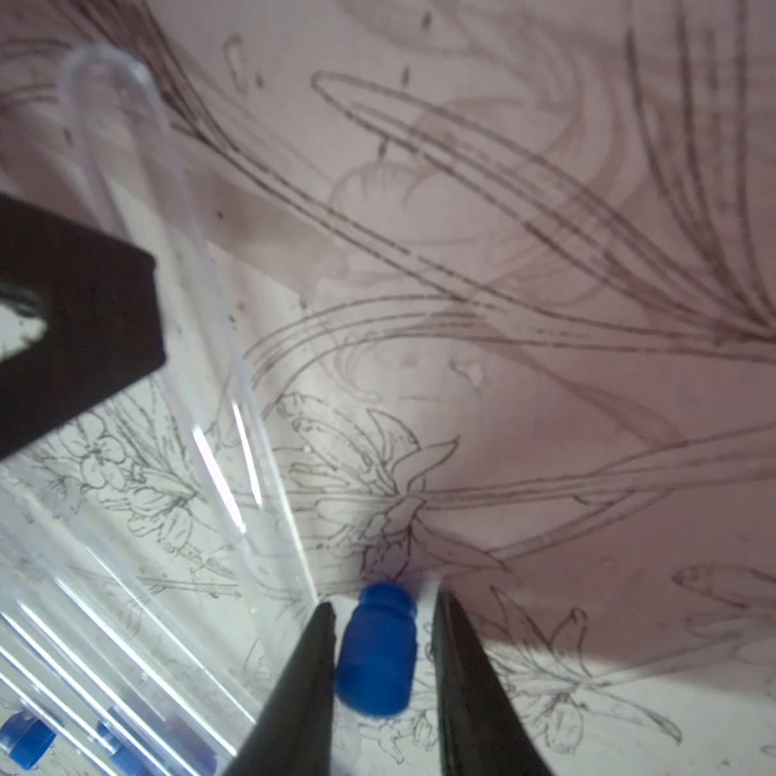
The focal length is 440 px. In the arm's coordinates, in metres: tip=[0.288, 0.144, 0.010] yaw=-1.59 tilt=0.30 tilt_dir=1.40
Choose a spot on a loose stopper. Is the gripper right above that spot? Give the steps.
Loose stopper: pixel (376, 648)
Where the gripper would land: (388, 628)
Offset right in the picture ≈ 0.001 m
Offset up in the picture ≈ 0.011 m (as if seen from straight overhead; perspective puts the point's pixel below the landing spot)
Picture right, in the arm's axes = (cos(yaw), sin(yaw)) = (cos(-1.59), sin(-1.59)) = (-0.019, -1.000)
Picture up, in the arm's axes = (-sin(yaw), cos(yaw)) = (1.000, -0.019)
Move = offset right · picture right + offset up · picture up = 0.001 · (-0.019, -1.000) + 0.011 · (1.000, -0.019) = (0.011, -0.001) m
Target = tip + move = (0.288, 0.144) + (0.011, -0.001) = (0.299, 0.143) m
Distance to move = √(0.011² + (-0.001)²) = 0.011 m
Lined up (within 0.02 m)? 0.011 < 0.02, so yes
